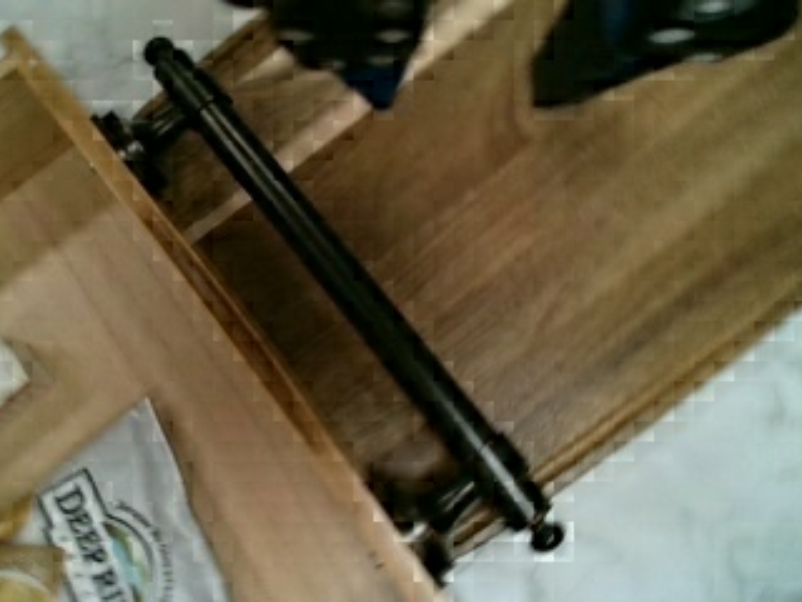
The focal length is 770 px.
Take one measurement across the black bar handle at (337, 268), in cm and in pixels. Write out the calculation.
Real span ≈ 30.5 cm
Edge pixels: (155, 38), (555, 543)
Span in the image = √((555 − 155)² + (543 − 38)²) = 644 px
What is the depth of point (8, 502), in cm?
41.0
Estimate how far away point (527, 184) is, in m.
0.425
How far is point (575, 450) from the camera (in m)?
0.395
